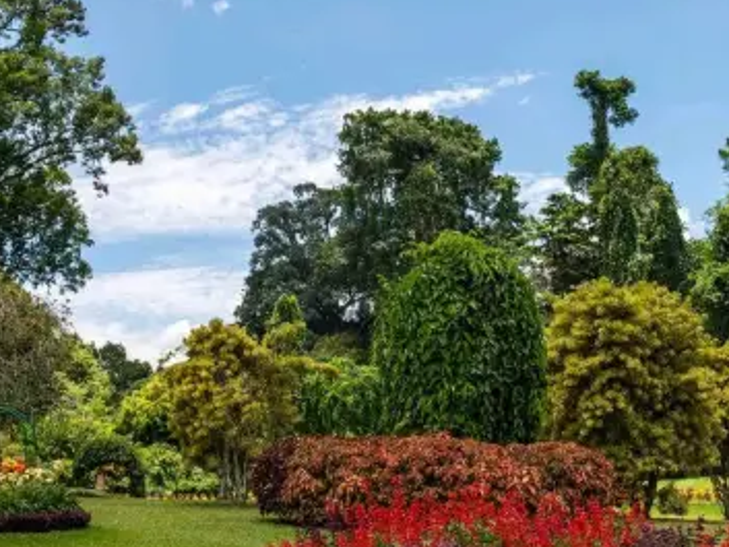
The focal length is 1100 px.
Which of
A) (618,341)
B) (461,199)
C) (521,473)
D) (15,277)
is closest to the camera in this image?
(521,473)

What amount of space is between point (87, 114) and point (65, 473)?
1178cm

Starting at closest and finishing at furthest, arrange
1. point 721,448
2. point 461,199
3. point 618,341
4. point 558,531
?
point 558,531, point 618,341, point 721,448, point 461,199

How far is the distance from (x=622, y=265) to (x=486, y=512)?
32123 mm

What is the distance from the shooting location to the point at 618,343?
16.4 m

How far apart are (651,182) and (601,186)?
6.03 ft

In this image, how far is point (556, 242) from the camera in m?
41.6

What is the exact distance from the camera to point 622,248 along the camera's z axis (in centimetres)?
3887

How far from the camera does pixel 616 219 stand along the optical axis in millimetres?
39179

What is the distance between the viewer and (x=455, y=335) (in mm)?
14492

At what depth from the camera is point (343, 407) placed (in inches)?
975

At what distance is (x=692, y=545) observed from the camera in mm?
6798

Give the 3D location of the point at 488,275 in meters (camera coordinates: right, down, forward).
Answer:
(1.66, 0.03, 14.69)

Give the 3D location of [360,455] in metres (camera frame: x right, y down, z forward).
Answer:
(-0.05, 2.23, 13.53)

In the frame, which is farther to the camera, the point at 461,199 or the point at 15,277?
the point at 461,199

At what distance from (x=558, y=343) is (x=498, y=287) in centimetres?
263

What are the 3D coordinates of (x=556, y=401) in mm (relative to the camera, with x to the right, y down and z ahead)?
(2949, 1965, 16731)

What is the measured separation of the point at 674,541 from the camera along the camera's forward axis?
6821mm

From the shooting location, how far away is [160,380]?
2257 cm

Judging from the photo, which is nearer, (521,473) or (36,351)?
(521,473)

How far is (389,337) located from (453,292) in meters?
1.22

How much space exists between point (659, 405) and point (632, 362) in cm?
105

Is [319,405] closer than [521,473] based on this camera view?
No
